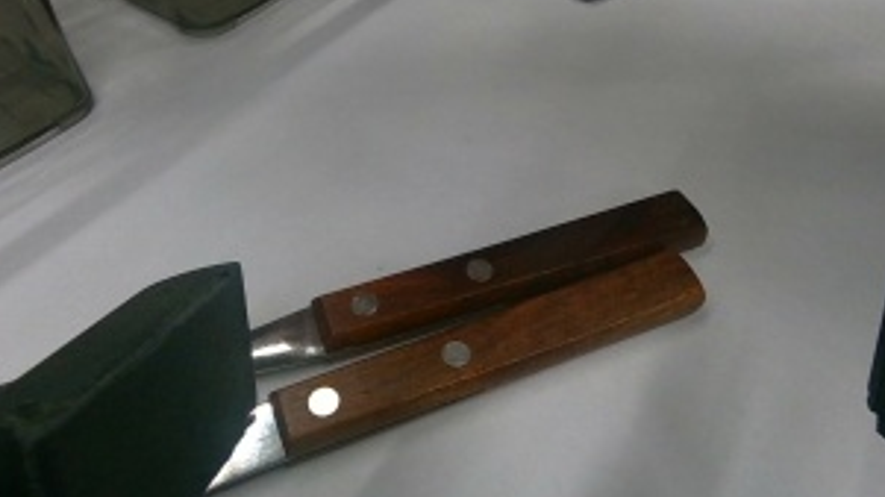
- Seen from the camera, in which direction would pushing the blade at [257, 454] sideways never bring it nearer to the wooden handle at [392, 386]: right or left?
- Left
- Which way, left or right, should the view swing so the shot moves off the blade and onto the wooden handle?
- Right
